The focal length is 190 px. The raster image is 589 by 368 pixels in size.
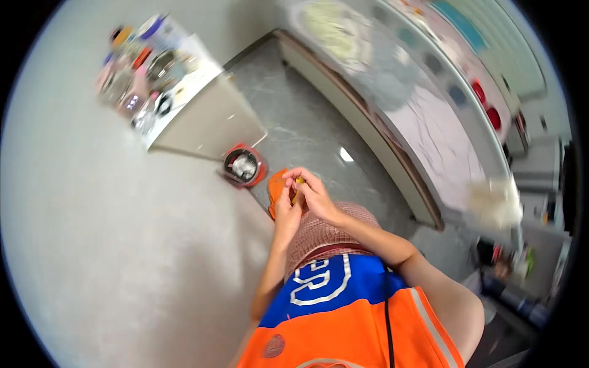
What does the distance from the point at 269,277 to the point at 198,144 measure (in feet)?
2.535

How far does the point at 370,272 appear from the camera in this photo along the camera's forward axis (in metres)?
0.299

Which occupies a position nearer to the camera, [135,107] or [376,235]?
[376,235]

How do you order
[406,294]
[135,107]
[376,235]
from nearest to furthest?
[406,294] → [376,235] → [135,107]

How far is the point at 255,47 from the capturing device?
1.304 metres

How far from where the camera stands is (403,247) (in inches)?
13.33

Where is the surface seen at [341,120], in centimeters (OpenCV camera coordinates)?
(40.0, -50.9, 133.8)

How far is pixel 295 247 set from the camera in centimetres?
65.8

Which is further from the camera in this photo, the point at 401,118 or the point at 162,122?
the point at 401,118

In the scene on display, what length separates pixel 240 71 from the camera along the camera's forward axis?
1.422 metres

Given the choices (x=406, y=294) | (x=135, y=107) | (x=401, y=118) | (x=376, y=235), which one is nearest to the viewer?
(x=406, y=294)

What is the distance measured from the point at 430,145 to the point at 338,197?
0.748 metres

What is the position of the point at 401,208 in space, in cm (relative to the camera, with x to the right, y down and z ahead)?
(94.2, 18.1, 136.8)

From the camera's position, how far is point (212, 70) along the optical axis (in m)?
0.519

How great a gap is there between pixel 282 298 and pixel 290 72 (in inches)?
65.32

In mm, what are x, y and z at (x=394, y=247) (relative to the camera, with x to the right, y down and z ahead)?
(223, 127, 338)

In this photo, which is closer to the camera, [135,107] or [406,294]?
[406,294]

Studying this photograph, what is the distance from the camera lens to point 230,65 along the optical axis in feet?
4.565

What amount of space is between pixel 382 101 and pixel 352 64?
0.257m

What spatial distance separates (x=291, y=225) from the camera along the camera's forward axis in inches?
14.94

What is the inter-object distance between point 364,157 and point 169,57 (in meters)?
1.363

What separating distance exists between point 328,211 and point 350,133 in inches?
45.21

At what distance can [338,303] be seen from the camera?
22.8cm
